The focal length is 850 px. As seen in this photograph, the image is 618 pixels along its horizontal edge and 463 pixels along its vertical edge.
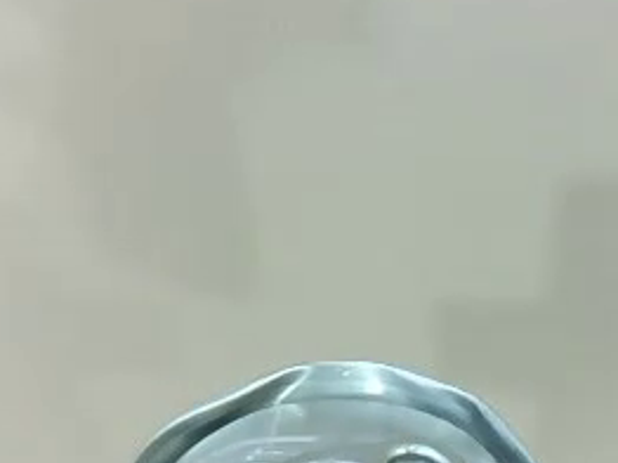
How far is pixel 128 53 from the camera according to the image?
274 mm

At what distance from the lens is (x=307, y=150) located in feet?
0.852

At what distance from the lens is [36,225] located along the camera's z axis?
1.014ft

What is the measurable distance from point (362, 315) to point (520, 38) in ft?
0.328

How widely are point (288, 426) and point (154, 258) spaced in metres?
0.198

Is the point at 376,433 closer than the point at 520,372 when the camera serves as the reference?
Yes

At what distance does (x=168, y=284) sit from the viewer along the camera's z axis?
0.294m

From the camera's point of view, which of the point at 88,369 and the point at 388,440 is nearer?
the point at 388,440

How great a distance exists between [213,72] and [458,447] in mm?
189

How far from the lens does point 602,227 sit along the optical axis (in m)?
0.232

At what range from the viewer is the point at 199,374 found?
30.1 cm

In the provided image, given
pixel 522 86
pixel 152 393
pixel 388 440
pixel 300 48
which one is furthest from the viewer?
pixel 152 393

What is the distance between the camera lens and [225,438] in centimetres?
10.2

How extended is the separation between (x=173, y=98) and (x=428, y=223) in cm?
9.2

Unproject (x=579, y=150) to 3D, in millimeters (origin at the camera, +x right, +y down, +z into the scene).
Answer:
(75, -23, 228)

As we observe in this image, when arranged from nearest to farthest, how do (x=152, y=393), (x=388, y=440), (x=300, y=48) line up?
(x=388, y=440) < (x=300, y=48) < (x=152, y=393)

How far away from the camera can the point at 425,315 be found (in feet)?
0.855

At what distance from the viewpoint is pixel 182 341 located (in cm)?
29.9

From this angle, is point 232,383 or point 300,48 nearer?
point 300,48

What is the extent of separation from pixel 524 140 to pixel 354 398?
0.147m

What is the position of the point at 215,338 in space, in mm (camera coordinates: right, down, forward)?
(-33, 37, 293)

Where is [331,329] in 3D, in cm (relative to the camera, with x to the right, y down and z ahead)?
(0.7, 3.2, 27.4)

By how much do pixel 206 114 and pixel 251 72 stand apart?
0.070 ft
